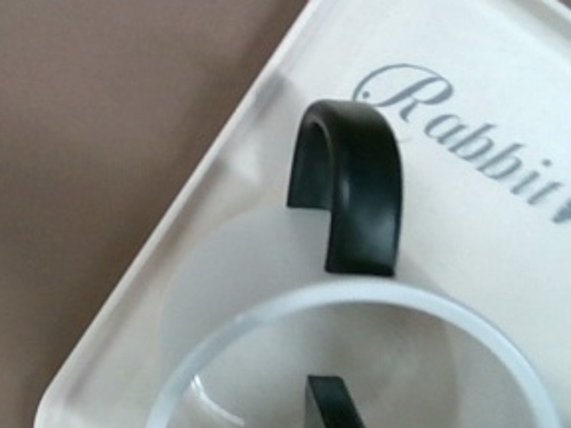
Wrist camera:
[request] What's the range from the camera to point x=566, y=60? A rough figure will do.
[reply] approx. 25 centimetres
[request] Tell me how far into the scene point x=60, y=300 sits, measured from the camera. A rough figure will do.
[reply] approx. 25 centimetres
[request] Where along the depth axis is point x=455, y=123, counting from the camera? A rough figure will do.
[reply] approx. 25 centimetres
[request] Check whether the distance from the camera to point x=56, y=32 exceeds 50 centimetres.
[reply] no
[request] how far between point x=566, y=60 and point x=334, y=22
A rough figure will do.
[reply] approx. 7 centimetres
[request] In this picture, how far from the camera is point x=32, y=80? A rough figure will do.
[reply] approx. 23 centimetres
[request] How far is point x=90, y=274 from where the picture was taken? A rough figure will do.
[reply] approx. 25 centimetres
